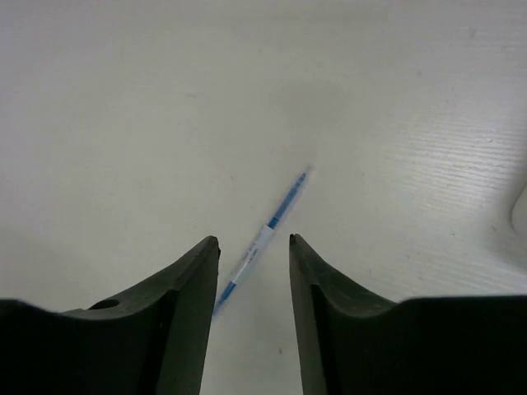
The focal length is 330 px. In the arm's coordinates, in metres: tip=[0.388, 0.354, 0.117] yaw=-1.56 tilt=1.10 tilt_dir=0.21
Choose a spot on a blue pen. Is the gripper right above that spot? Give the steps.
Blue pen: at (268, 230)
Going straight down, the gripper lands at: (301, 248)
Gap right in the picture ~ -0.024 m
Gap up in the picture ~ 0.013 m
Picture right, in the arm's axes = (cos(yaw), sin(yaw)) = (cos(-1.56), sin(-1.56)) = (0.011, -1.000)
Picture up, in the arm's axes = (-sin(yaw), cos(yaw)) = (1.000, 0.011)
Move = gap right * picture right + gap up * picture up = -0.024 * (0.011, -1.000) + 0.013 * (1.000, 0.011) = (0.013, 0.024) m
New position = tip + move = (0.388, 0.354) + (0.013, 0.024) = (0.401, 0.378) m
Length of the move = sqrt(0.013**2 + 0.024**2) = 0.027 m
Lined up (within 0.02 m)? 0.027 >= 0.02, so no
